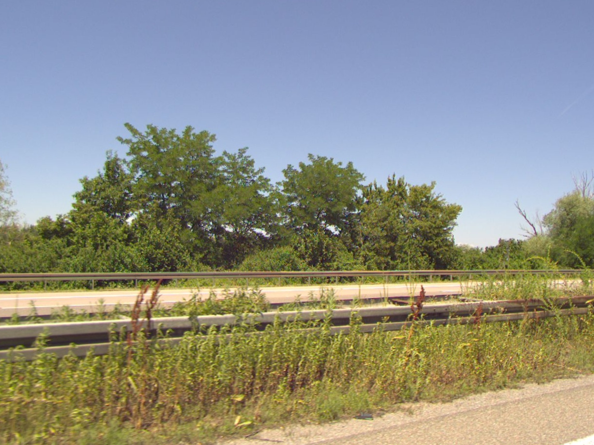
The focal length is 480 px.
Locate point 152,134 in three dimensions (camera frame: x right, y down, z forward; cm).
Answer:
(-956, -560, 3148)

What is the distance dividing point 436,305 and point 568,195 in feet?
192

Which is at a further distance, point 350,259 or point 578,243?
point 578,243

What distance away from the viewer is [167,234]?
27110 mm

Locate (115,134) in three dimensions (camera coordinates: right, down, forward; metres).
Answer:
(-11.58, -5.39, 30.13)

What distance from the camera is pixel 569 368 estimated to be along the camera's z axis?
624 centimetres

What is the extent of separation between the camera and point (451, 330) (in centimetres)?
668

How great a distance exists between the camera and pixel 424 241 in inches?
1445

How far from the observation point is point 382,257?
3459 cm

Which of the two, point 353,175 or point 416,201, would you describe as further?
point 416,201

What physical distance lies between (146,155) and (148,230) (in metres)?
6.76

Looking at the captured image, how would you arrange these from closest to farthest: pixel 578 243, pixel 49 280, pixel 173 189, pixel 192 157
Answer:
pixel 49 280 < pixel 192 157 < pixel 173 189 < pixel 578 243

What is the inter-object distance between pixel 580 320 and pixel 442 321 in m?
3.66

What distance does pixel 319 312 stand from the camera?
5420 millimetres

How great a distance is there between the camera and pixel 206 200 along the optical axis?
96.0ft

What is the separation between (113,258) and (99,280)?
1.30 meters

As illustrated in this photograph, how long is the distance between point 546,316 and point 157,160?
26.3 m

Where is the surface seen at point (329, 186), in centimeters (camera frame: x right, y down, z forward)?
(226, -250, 3501)

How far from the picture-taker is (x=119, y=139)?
1191 inches

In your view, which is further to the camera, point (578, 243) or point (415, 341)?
point (578, 243)

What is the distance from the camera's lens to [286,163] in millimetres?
35993

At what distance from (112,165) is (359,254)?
715 inches

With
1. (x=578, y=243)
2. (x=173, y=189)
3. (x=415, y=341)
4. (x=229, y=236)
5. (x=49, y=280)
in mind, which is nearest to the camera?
(x=415, y=341)
